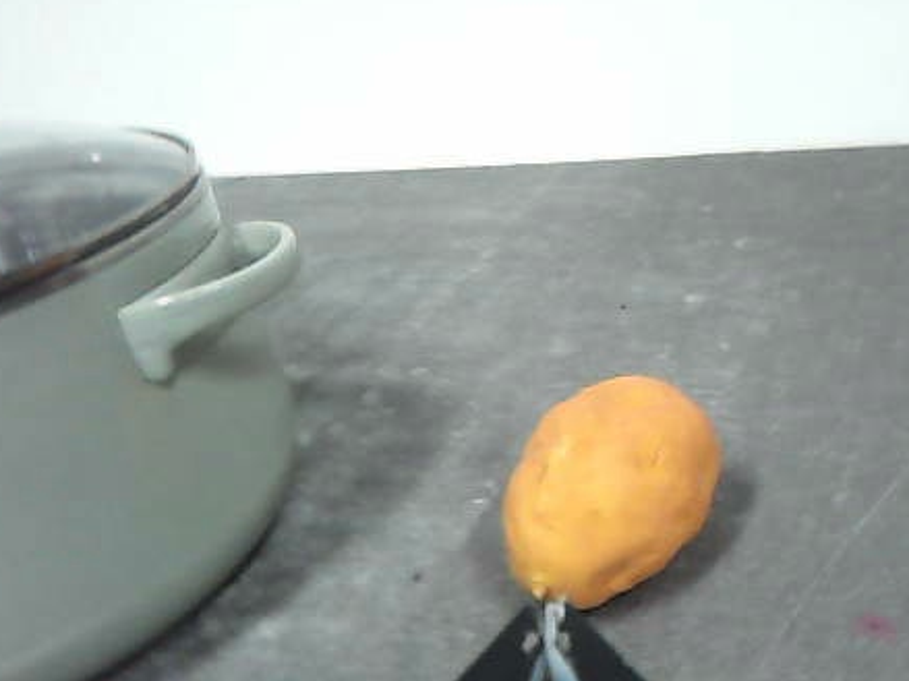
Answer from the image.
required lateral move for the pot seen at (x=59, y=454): left
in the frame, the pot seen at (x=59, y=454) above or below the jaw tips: above
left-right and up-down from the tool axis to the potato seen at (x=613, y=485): right 0.021 m, then down 0.042 m
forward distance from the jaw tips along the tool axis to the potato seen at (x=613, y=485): 0.148 m
